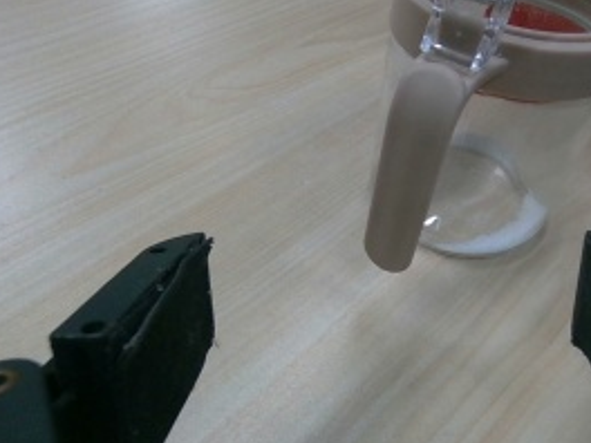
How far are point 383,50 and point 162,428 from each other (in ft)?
0.908

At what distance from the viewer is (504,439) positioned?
14.3cm

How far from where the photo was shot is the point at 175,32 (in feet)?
1.024

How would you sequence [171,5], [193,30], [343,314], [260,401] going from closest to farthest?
1. [260,401]
2. [343,314]
3. [193,30]
4. [171,5]

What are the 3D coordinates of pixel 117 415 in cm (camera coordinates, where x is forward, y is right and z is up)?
(6.6, -2.3, -2.5)

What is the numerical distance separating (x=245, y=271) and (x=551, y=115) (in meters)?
0.120

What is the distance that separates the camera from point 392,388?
0.156m

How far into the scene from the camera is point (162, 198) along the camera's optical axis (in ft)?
0.704

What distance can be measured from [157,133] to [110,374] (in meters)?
0.194

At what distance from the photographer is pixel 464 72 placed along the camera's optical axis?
0.394ft

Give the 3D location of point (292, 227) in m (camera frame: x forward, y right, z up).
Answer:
(0.203, -0.001, -0.002)

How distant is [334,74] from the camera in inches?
11.10

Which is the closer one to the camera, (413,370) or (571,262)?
(413,370)

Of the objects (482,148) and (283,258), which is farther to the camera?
(283,258)

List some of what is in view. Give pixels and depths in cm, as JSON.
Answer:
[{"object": "jar", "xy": [509, 146], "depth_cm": 15.3}]

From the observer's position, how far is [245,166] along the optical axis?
228 millimetres

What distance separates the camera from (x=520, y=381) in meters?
0.156

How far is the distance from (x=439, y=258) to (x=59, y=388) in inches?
5.98
